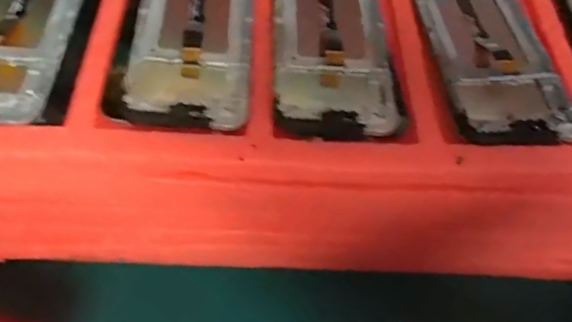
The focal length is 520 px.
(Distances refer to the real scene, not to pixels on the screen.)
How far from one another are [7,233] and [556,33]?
16.18 inches

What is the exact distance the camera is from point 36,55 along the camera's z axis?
31.2cm

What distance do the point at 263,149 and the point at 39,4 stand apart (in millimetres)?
191

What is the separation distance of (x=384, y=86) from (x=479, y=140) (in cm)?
6.5

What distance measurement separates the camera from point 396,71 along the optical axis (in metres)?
0.338

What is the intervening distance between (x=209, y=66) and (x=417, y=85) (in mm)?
134

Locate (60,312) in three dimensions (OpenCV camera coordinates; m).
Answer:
(-0.175, 0.116, 0.401)

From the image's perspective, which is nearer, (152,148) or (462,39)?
(152,148)

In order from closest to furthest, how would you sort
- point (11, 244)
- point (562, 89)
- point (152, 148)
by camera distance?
point (152, 148)
point (562, 89)
point (11, 244)

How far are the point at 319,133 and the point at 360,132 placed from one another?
24mm

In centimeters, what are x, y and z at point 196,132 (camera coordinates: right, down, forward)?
(-5.2, -1.7, 29.7)

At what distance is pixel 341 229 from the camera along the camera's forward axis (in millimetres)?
376

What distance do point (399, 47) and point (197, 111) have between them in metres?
0.147

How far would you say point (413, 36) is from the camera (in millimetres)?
356

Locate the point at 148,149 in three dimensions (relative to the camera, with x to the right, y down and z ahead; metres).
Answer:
(-0.078, -0.007, 0.290)

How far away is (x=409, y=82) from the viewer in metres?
0.335

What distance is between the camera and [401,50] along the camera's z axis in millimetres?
352

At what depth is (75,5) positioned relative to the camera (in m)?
0.340

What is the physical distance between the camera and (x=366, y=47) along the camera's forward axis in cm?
34.5

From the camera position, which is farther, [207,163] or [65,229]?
[65,229]

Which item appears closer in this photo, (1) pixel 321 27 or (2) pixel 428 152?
(2) pixel 428 152

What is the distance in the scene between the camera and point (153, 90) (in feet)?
1.009

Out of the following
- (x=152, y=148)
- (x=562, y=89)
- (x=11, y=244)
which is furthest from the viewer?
(x=11, y=244)
